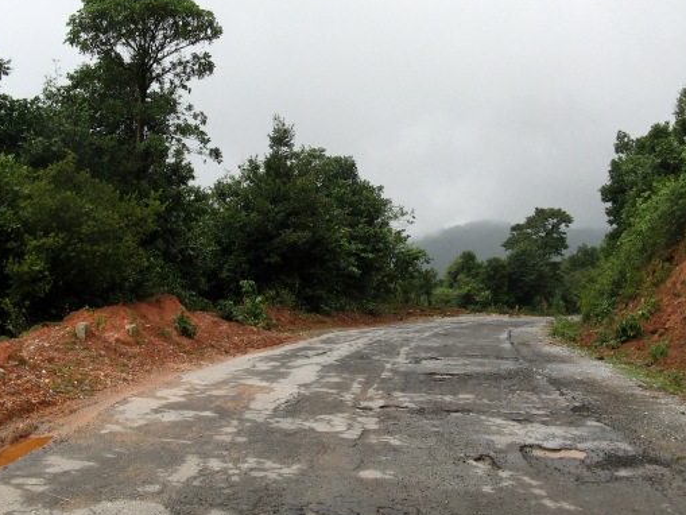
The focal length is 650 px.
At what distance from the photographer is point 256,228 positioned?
27.8 m

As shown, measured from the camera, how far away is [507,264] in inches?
2456

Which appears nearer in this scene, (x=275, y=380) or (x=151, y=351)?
(x=275, y=380)

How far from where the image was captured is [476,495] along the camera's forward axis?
495 cm

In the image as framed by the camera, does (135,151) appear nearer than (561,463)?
No

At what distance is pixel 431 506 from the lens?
472 cm

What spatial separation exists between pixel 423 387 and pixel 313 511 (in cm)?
536

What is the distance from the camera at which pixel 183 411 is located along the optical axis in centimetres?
762

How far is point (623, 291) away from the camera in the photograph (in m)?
19.9

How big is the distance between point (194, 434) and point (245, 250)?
22.0 metres

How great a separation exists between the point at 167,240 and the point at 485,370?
14.4 m

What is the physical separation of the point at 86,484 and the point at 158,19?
19.1 meters

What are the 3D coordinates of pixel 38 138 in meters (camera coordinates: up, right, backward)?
(3.97, -10.10, -21.31)

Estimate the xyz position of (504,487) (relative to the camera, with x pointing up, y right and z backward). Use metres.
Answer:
(-1.76, 1.25, -5.14)

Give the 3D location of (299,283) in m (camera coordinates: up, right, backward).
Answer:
(-1.16, -1.98, -29.86)

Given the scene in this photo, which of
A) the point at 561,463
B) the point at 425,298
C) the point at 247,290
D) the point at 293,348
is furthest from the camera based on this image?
the point at 425,298

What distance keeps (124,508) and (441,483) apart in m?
2.34

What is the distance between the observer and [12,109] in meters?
23.7

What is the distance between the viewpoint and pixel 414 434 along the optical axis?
22.2 feet

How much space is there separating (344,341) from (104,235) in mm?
6966

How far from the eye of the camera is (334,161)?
3880cm

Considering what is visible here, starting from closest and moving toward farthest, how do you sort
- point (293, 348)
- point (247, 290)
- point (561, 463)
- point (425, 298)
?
point (561, 463), point (293, 348), point (247, 290), point (425, 298)
